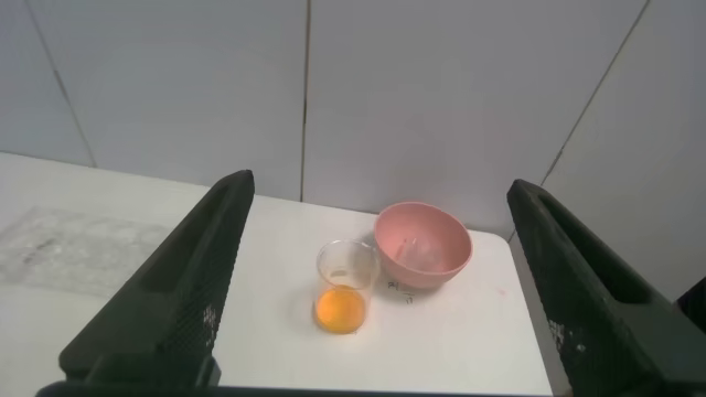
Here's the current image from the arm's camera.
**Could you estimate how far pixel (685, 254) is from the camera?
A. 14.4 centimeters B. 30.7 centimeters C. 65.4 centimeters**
C.

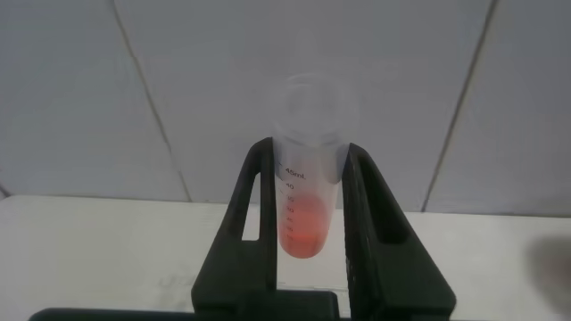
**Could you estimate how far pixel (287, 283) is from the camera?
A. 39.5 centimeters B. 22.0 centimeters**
A.

